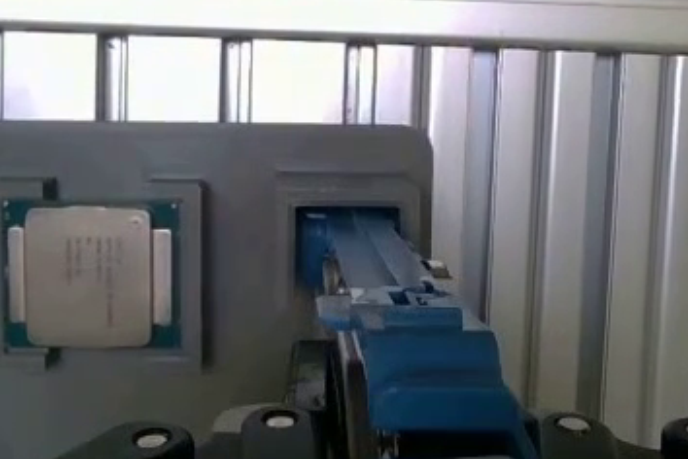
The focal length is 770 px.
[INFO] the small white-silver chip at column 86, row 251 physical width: 38 mm
